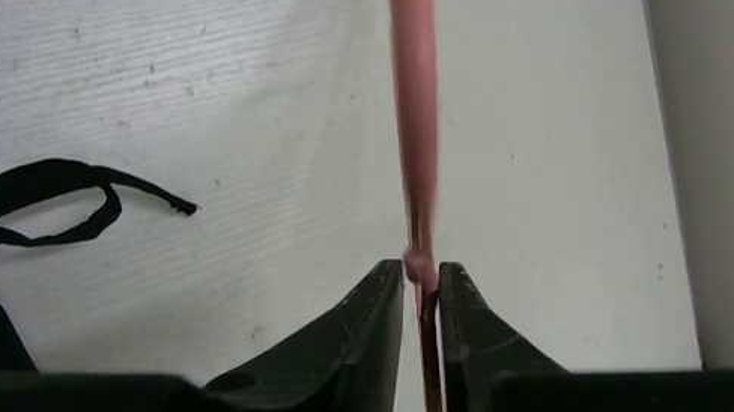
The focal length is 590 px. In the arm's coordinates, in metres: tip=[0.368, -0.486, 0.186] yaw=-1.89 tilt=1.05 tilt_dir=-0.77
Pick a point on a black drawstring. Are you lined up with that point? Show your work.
Black drawstring: at (56, 209)
Where the gripper would land if lowered vertically: (228, 246)
Gap right in the picture ≈ -0.071 m
Gap up in the picture ≈ 0.019 m
Picture right, in the arm's axes = (cos(yaw), sin(yaw)) = (cos(-1.89), sin(-1.89)) = (-0.314, -0.949)
Picture up, in the arm's axes = (-sin(yaw), cos(yaw)) = (0.949, -0.314)
Move = gap right · picture right + gap up · picture up = -0.071 · (-0.314, -0.949) + 0.019 · (0.949, -0.314) = (0.040, 0.061) m
Goal = tip + move = (0.368, -0.486) + (0.040, 0.061) = (0.408, -0.425) m
Length of the move = √(0.040² + 0.061²) = 0.073 m
Lined up (within 0.02 m)? 0.073 ≥ 0.02, so no
